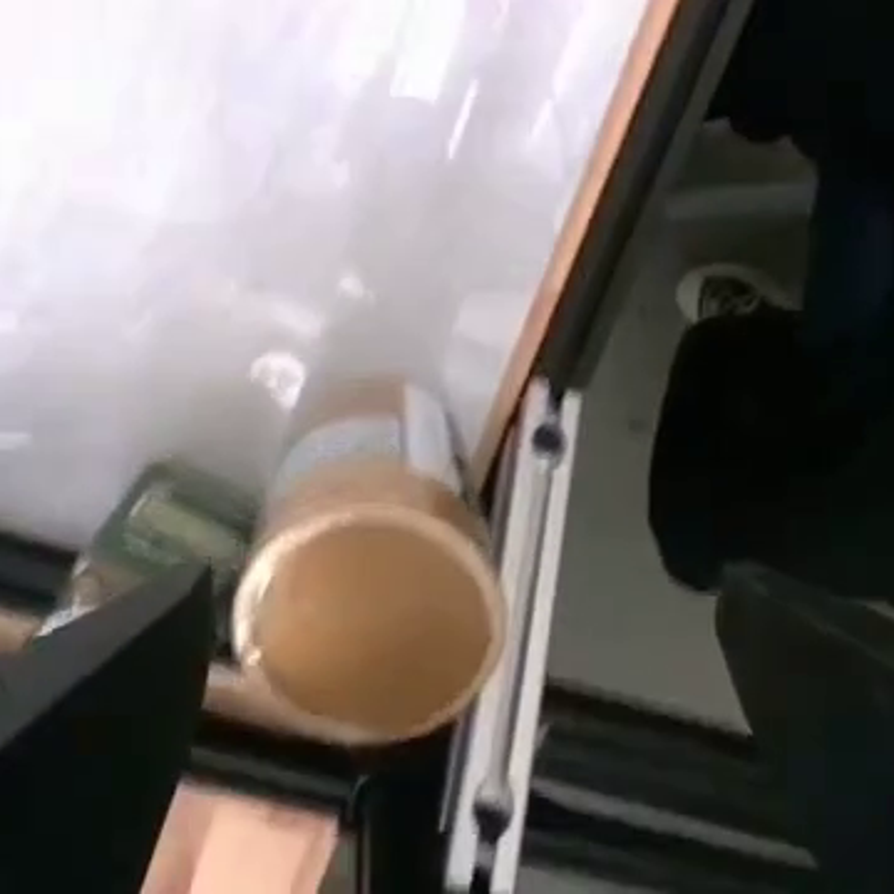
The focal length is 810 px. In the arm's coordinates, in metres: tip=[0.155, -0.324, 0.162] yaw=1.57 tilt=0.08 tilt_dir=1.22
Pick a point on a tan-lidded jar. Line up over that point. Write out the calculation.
Tan-lidded jar: pixel (371, 607)
Where the gripper would land: (394, 335)
Offset right in the picture ≈ -0.012 m
Offset up in the picture ≈ -0.030 m
Picture right, in the arm's axes = (cos(yaw), sin(yaw)) = (cos(1.57), sin(1.57)) = (0.001, 1.000)
Picture up, in the arm's axes = (-sin(yaw), cos(yaw)) = (-1.000, 0.001)
Move = offset right · picture right + offset up · picture up = -0.012 · (0.001, 1.000) + (-0.030) · (-1.000, 0.001) = (0.030, -0.012) m
Goal = tip + move = (0.155, -0.324) + (0.030, -0.012) = (0.185, -0.336) m
Distance to move = √(0.030² + (-0.012)²) = 0.032 m
Already lined up (within 0.02 m)? 0.032 ≥ 0.02, so no
